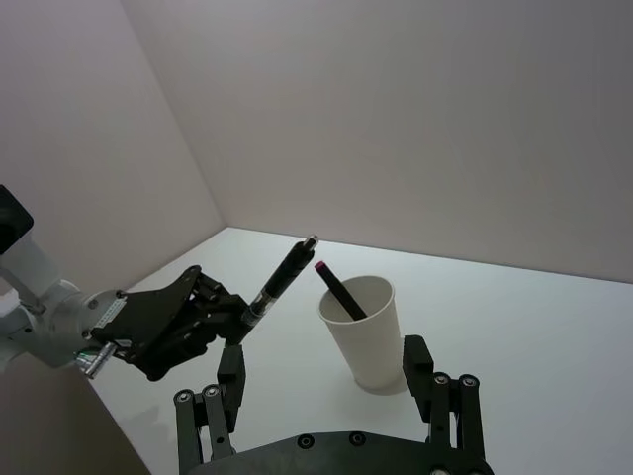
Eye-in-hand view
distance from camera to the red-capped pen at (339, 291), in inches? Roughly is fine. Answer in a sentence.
I'd estimate 18in.
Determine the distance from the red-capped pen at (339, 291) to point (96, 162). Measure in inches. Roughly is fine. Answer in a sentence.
It's about 29in.
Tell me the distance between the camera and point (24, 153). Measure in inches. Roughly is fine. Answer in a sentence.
Point (24, 153) sits about 32in away.
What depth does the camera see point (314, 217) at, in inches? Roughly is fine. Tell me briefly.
Maybe 33in.
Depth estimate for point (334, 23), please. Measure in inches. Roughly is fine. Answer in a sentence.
I'd estimate 22in.
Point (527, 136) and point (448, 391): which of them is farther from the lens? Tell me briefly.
Probably point (527, 136).
